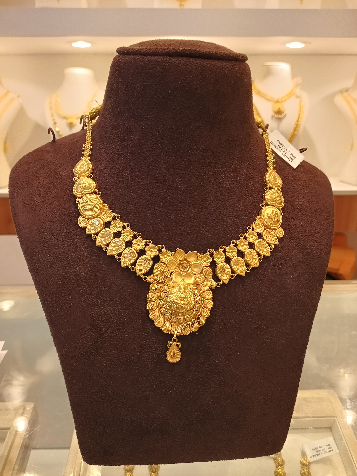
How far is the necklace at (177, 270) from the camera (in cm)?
29.0
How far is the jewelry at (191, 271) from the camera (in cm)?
29.0
